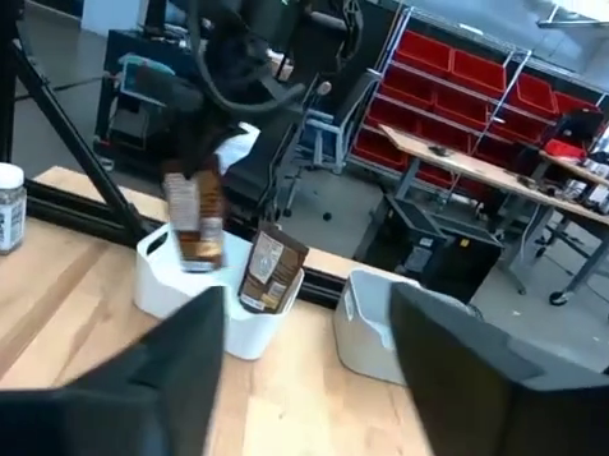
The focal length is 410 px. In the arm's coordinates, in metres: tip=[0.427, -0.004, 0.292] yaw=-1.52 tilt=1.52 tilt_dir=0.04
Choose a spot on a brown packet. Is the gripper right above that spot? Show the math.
Brown packet: at (277, 250)
Where the gripper would land: below the image
Error right in the image ≈ 0.060 m
Error up in the image ≈ 0.398 m
Image right, in the arm's axes = (cos(yaw), sin(yaw)) = (cos(-1.52), sin(-1.52)) = (0.051, -0.999)
Image up, in the arm's axes = (-sin(yaw), cos(yaw)) = (0.999, 0.051)
Move = error right · image right + error up · image up = 0.060 · (0.051, -0.999) + 0.398 · (0.999, 0.051) = (0.401, -0.040) m
Goal = tip + move = (0.427, -0.004) + (0.401, -0.040) = (0.828, -0.044) m
Length of the move = √(0.401² + (-0.040)²) = 0.403 m
Lined up (within 0.02 m)? 0.403 ≥ 0.02, so no
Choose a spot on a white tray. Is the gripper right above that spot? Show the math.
White tray: at (166, 286)
Where the gripper would land: below the image
Error right in the image ≈ -0.060 m
Error up in the image ≈ 0.309 m
Image right, in the arm's axes = (cos(yaw), sin(yaw)) = (cos(-1.52), sin(-1.52)) = (0.051, -0.999)
Image up, in the arm's axes = (-sin(yaw), cos(yaw)) = (0.999, 0.051)
Move = error right · image right + error up · image up = -0.060 · (0.051, -0.999) + 0.309 · (0.999, 0.051) = (0.306, 0.076) m
Goal = tip + move = (0.427, -0.004) + (0.306, 0.076) = (0.733, 0.072) m
Length of the move = √(0.306² + 0.076²) = 0.315 m
Lined up (within 0.02 m)? 0.315 ≥ 0.02, so no
